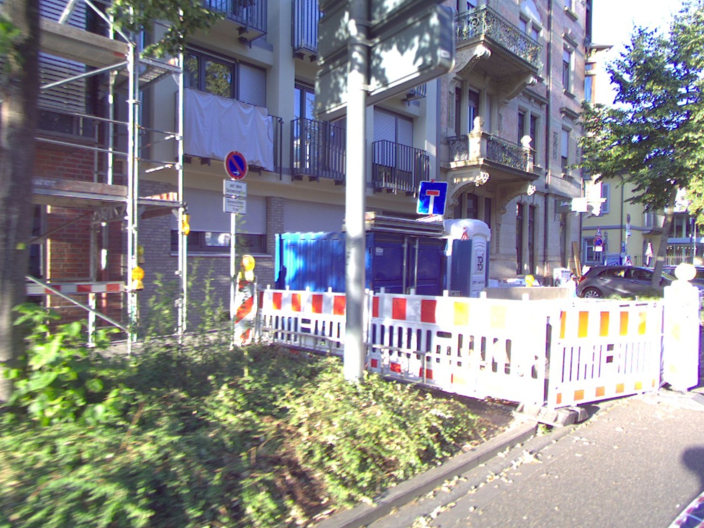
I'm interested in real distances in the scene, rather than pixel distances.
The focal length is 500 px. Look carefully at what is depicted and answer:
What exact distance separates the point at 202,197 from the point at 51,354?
14.4 feet

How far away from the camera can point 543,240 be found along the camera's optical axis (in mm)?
23007

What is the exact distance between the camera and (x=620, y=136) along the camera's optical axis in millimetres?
15348

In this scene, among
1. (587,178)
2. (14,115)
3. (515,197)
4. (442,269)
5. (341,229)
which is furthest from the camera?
(587,178)

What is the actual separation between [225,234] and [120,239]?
3671 mm

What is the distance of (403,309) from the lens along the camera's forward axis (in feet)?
19.9

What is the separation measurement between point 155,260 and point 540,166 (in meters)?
18.1

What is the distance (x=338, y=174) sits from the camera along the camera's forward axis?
12111 millimetres

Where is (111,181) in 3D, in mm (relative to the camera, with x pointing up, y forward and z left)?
(1218, 7327, 3679)

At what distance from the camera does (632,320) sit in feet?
20.1

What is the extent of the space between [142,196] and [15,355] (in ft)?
10.1

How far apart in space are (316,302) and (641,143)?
12.8 meters

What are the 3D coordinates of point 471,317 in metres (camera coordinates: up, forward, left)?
(-0.55, 5.54, -1.25)

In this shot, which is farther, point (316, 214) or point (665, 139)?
point (665, 139)

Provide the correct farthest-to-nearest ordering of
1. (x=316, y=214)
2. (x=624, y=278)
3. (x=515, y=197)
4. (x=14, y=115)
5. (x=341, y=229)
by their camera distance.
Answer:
(x=515, y=197) → (x=624, y=278) → (x=316, y=214) → (x=341, y=229) → (x=14, y=115)

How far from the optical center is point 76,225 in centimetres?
820

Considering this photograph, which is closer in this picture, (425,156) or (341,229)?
(341,229)

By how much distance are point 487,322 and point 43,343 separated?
693cm

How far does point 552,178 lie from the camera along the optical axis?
23380 millimetres

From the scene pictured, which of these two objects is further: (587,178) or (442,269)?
(587,178)

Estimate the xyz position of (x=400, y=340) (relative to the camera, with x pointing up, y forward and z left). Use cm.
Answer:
(-106, 740, -67)

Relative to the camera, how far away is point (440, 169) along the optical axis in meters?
16.5

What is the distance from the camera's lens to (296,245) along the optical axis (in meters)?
7.80
